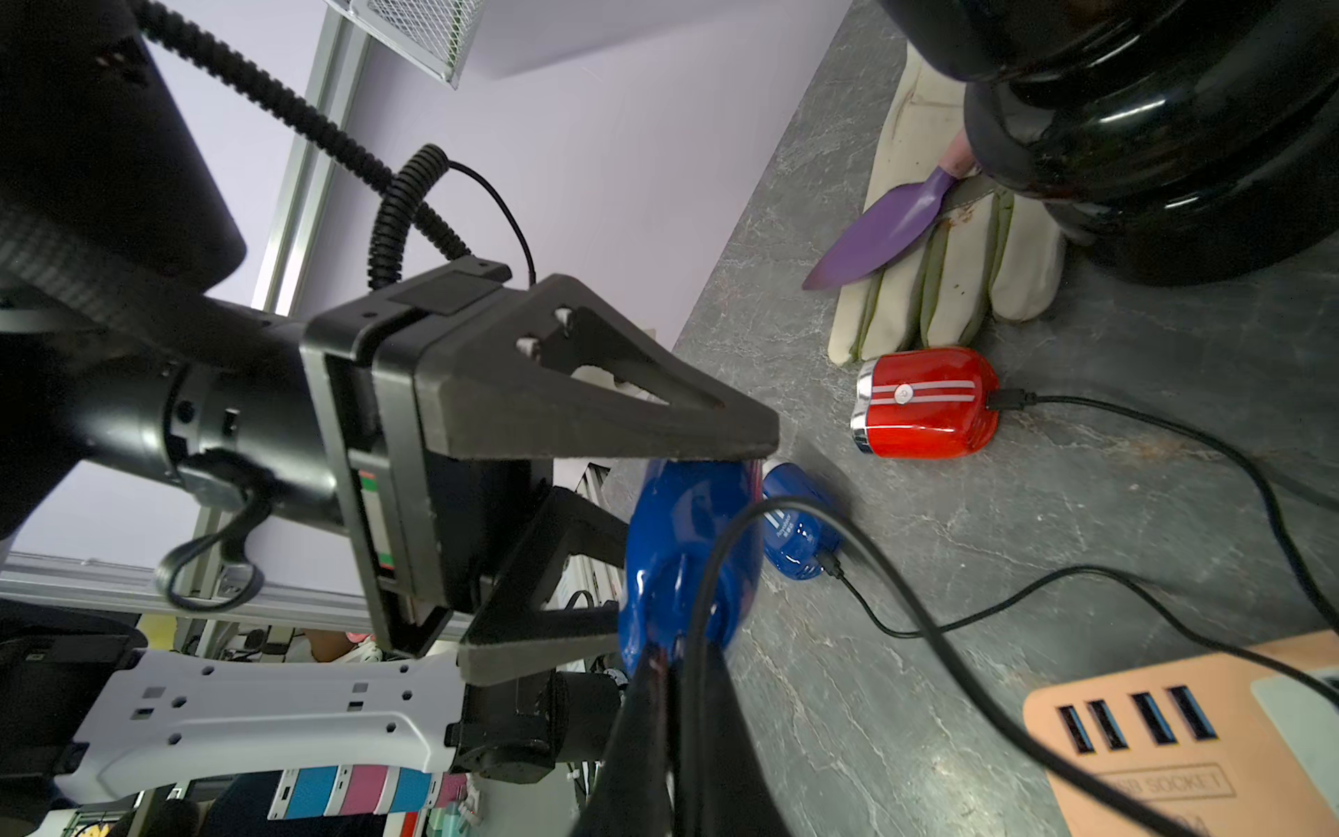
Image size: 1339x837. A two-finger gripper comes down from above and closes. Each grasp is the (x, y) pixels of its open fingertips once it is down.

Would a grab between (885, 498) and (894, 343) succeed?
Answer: Yes

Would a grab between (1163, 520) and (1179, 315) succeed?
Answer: No

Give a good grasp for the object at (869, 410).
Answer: [[921, 499], [935, 333]]

